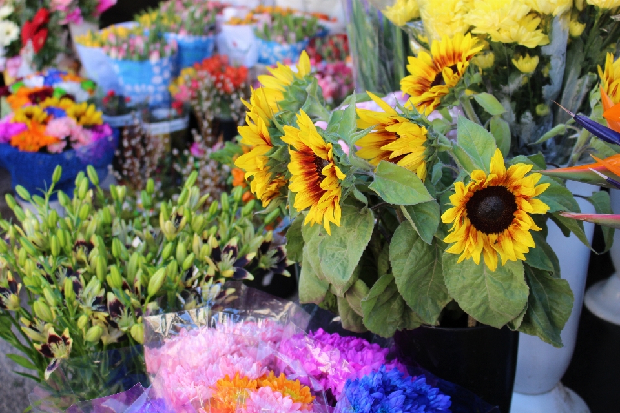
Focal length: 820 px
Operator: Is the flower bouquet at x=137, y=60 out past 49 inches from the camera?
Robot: Yep
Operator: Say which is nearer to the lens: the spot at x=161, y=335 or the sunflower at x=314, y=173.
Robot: The sunflower at x=314, y=173
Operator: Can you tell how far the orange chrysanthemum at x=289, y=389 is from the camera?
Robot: About 98.3 centimetres
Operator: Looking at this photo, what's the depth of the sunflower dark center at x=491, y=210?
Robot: About 88.2 centimetres
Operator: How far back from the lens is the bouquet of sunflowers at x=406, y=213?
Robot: About 94.2 centimetres
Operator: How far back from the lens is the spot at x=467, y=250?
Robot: About 89.1 centimetres
